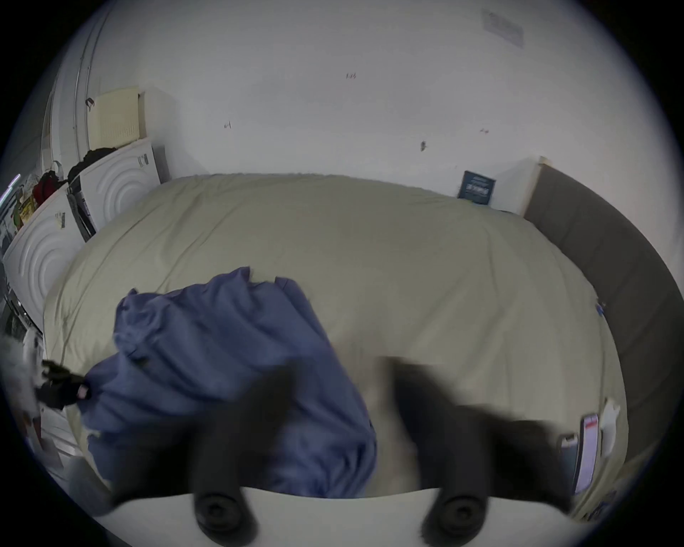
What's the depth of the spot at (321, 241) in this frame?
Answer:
41 centimetres.
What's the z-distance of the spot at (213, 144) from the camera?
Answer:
84 centimetres.
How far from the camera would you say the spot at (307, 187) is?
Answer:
66 centimetres.
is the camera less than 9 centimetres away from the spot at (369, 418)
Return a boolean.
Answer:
False
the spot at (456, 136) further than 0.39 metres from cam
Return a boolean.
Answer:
True
